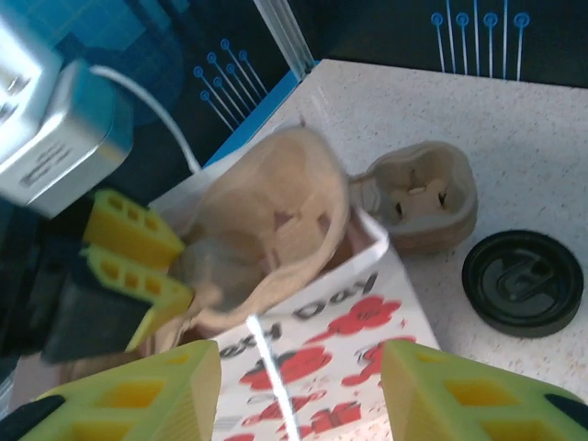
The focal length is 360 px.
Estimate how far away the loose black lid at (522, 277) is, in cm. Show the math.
Physical size ≈ 9.4 cm
Endpoints: (509, 335), (534, 231)
Size in the image = sqrt((534 - 509)^2 + (335 - 231)^2) = 107 px
Depth = focal length * physical size / size in the image = 360 * 9.4 / 107 = 31.6 cm
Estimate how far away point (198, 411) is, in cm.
7.5
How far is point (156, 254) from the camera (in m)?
0.207
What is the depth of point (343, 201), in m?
0.165
